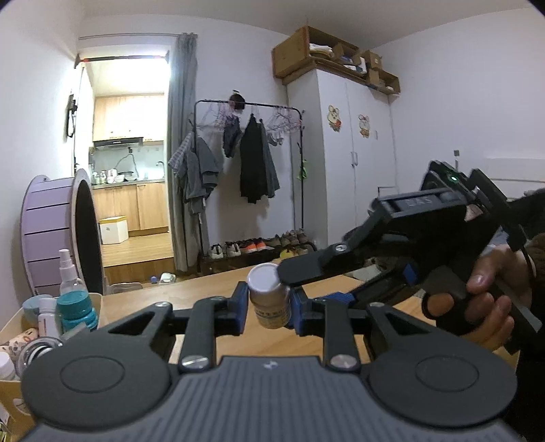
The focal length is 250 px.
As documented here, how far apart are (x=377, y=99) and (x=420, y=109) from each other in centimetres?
53.1

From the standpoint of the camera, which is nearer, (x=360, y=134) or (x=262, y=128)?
(x=262, y=128)

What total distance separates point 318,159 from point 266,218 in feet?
2.470

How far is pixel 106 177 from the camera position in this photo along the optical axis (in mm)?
3105

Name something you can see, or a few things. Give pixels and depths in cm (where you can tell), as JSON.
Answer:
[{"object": "clear spray bottle", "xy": [68, 272]}, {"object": "purple wheel", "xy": [44, 231]}, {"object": "teal-lidded jar", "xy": [77, 311], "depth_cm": 19.9}, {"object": "wooden worktop", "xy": [211, 289], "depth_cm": 48.2}, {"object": "small white pill bottle", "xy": [268, 299], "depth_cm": 15.1}, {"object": "white wardrobe", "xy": [354, 153], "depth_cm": 233.8}]

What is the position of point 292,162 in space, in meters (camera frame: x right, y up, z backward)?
(0.226, 0.670, -2.510)

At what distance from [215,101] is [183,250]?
127.7cm

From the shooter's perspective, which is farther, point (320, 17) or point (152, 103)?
point (152, 103)

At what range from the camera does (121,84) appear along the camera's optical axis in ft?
9.261

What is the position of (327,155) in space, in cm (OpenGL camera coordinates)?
(51.4, 65.4, -217.3)

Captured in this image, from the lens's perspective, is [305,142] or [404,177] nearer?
[305,142]

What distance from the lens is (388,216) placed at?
130mm

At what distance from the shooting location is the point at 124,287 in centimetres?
161.9

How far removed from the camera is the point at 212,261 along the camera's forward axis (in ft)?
6.474

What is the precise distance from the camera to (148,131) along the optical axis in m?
3.339

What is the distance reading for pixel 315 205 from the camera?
233.6cm

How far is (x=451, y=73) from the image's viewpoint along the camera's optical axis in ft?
5.910

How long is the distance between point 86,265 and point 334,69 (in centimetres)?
275.2
